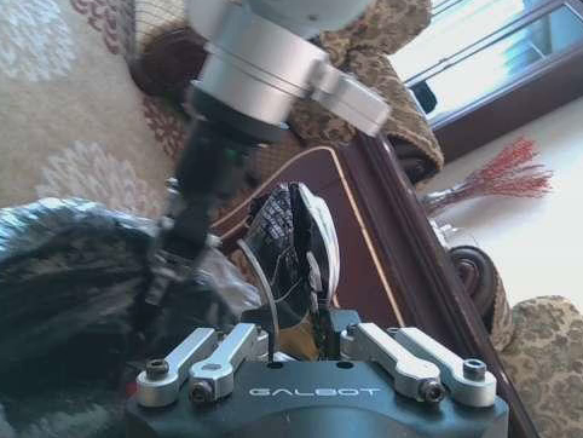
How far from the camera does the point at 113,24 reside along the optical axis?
4.225ft

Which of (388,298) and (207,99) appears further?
(388,298)

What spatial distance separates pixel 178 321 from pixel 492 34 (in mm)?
3370

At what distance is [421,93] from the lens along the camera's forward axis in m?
3.25

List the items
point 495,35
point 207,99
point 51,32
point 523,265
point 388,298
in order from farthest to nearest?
point 495,35 > point 523,265 > point 51,32 > point 388,298 > point 207,99

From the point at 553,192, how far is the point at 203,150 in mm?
3086

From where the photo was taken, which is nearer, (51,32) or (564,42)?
(51,32)

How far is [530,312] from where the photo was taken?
2.37 m

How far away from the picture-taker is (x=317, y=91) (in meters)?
0.31

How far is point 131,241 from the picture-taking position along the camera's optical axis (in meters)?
0.31

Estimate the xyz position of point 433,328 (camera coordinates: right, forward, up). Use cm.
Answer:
(21.2, 71.9, -16.4)

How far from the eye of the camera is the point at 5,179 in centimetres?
68.6

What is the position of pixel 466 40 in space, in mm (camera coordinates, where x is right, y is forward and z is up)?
(1198, 3259, 1228)

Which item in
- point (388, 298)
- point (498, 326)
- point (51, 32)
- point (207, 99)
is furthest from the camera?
point (498, 326)

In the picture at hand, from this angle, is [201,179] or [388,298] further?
[388,298]

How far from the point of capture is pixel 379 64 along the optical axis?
197.3 cm

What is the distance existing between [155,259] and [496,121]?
3.17 metres

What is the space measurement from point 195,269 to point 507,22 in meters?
3.44

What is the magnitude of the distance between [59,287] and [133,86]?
1051mm

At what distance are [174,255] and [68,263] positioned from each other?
0.216ft

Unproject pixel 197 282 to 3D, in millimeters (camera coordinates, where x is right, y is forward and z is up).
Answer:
(-71, 357, -48)

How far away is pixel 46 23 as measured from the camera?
979 mm

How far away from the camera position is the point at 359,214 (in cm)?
87.5
